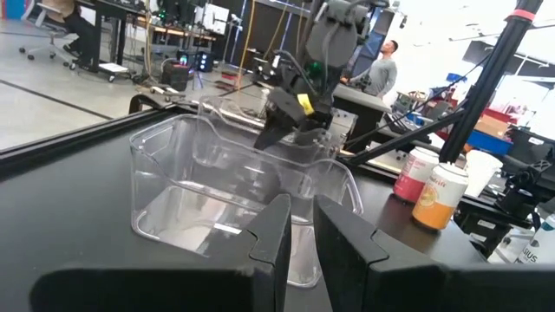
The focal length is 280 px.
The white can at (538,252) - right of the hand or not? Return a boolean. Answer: true
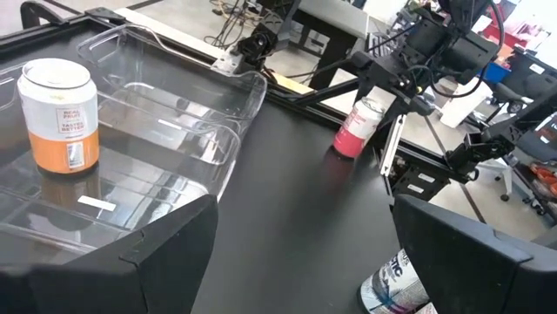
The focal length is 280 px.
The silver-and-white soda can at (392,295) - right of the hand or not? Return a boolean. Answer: true
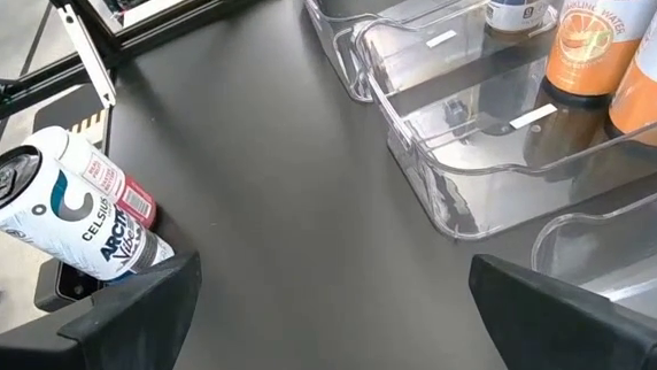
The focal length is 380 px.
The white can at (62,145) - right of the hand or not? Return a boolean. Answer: false
